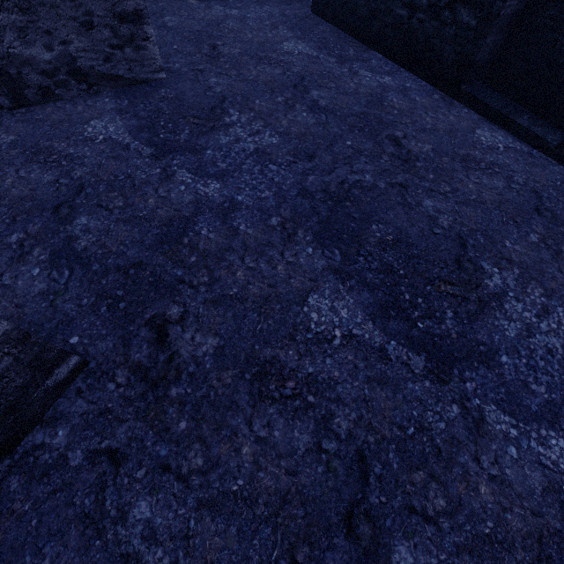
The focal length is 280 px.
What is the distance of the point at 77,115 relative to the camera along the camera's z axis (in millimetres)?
3354

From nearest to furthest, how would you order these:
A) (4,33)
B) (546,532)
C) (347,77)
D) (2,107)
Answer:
(546,532), (4,33), (2,107), (347,77)

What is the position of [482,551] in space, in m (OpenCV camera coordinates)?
(1.08, 1.45, 1.52)

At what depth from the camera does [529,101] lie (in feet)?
11.8

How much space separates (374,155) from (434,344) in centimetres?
222

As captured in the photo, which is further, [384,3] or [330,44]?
[330,44]

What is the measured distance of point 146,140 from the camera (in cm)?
317

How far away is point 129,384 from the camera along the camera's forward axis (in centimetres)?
186

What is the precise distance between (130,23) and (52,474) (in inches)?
175

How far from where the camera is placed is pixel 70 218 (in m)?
2.55

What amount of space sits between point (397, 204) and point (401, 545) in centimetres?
263

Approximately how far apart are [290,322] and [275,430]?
0.73 meters

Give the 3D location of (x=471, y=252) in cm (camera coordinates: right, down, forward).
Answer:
(173, -27, 258)

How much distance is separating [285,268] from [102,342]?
147 centimetres

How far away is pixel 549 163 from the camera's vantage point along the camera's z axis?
332 centimetres

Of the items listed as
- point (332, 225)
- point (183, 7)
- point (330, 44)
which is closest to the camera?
point (332, 225)

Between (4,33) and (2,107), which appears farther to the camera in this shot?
(2,107)

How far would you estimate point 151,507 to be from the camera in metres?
1.55

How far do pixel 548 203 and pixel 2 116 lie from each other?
6.15 meters

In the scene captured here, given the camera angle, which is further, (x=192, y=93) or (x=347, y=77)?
(x=347, y=77)

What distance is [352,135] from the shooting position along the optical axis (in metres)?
3.42

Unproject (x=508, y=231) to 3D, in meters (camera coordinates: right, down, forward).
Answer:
(2.20, -0.49, 2.73)

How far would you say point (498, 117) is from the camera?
11.9 feet
